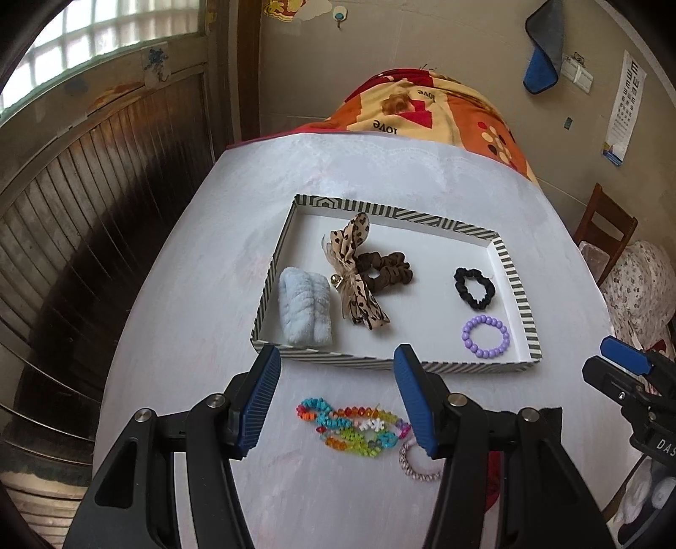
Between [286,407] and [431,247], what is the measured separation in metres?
0.291

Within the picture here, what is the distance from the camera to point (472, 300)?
302mm

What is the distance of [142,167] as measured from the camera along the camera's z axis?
0.330 m

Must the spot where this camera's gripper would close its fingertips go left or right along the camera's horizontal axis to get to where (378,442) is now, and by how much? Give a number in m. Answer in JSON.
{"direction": "right", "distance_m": 0.037}

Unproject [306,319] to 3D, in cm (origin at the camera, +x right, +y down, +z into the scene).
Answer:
(-2.9, 3.3, 23.3)

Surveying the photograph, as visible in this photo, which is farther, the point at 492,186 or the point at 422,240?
the point at 492,186

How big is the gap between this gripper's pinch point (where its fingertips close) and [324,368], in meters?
0.124

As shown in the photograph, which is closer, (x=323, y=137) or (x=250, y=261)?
(x=250, y=261)

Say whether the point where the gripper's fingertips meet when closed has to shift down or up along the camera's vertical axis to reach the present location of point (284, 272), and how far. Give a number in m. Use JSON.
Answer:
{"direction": "up", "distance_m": 0.045}

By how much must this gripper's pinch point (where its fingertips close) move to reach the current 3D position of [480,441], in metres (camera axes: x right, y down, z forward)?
(0.040, 0.010, -0.076)

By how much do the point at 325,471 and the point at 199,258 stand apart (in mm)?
287

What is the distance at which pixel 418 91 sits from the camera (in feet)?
1.702

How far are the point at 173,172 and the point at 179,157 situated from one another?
0.130 feet

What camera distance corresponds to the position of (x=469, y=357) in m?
0.265

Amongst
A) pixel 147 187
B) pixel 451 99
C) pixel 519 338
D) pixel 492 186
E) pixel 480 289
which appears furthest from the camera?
pixel 451 99

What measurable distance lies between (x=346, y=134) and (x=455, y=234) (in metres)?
0.271

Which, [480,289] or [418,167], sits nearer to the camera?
[480,289]

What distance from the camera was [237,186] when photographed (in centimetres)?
39.7

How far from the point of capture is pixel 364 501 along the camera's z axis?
168 mm

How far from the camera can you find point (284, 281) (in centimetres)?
25.2

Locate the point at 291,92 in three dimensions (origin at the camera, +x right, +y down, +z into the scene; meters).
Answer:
(-0.139, -0.567, 0.611)

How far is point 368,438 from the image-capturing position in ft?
0.669

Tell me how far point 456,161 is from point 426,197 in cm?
12.7

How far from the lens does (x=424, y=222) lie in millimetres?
369

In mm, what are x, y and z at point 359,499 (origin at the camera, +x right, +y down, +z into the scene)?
(19, 191, 170)

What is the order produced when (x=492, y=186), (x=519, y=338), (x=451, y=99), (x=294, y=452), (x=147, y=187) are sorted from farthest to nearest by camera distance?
(x=451, y=99), (x=492, y=186), (x=147, y=187), (x=519, y=338), (x=294, y=452)

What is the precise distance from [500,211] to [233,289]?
486 millimetres
